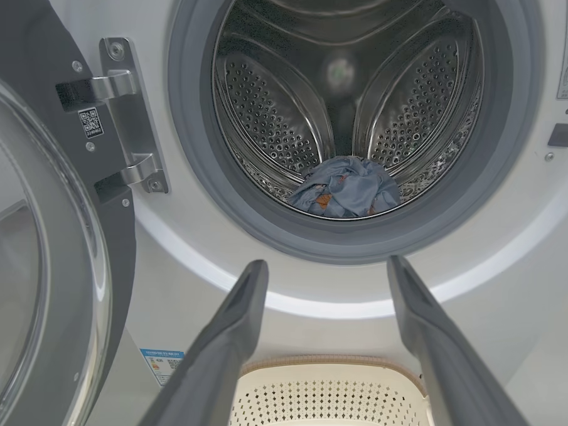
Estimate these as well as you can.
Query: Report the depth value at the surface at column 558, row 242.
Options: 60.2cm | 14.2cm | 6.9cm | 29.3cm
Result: 29.3cm
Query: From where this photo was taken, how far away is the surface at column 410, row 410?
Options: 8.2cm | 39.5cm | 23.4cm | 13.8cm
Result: 39.5cm
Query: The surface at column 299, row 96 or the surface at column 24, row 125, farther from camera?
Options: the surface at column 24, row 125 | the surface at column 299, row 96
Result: the surface at column 299, row 96
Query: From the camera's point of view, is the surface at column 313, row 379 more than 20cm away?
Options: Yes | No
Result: Yes
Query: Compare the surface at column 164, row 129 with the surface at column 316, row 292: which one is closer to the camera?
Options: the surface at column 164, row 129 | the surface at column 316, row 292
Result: the surface at column 164, row 129
